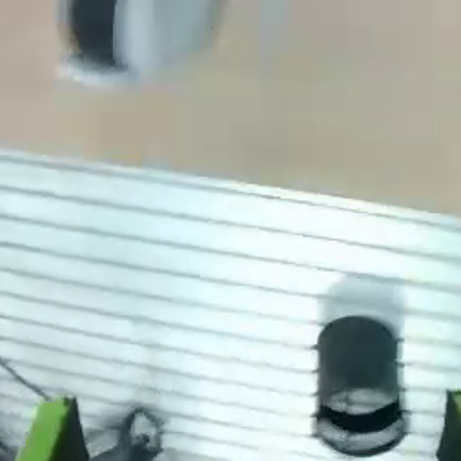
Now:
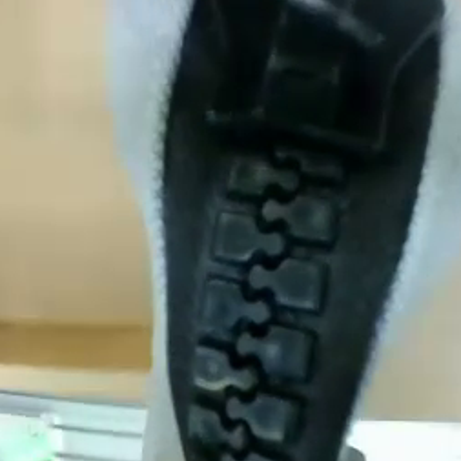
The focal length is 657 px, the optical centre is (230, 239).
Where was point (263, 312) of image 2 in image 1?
moved
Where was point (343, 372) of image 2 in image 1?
on the gripper
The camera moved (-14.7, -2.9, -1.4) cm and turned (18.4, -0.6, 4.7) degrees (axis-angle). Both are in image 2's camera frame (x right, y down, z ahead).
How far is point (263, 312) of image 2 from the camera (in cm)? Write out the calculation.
In image 1: it moved, so can't triangulate
Estimated depth ≈ 7.9 cm
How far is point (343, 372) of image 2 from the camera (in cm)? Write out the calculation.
In image 1: it moves with the camera, so can't triangulate
Estimated depth ≈ 8.0 cm
